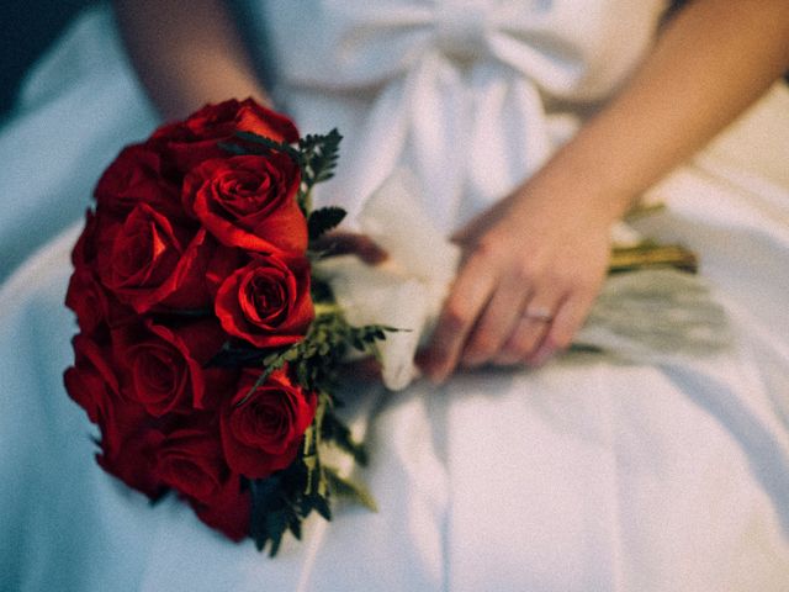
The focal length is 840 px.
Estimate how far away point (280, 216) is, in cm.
44.4
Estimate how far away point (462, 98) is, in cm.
66.8
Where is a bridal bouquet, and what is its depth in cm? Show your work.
Location: (216, 322)
Opposite edges: (197, 111), (234, 537)
Span in pixels = √((234 − 197)² + (537 − 111)²) = 428 px
Actual span ≈ 23.0 cm
Depth = focal length × actual span / span in pixels = 840 × 23.0 / 428 = 45.1 cm
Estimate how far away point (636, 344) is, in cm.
57.7
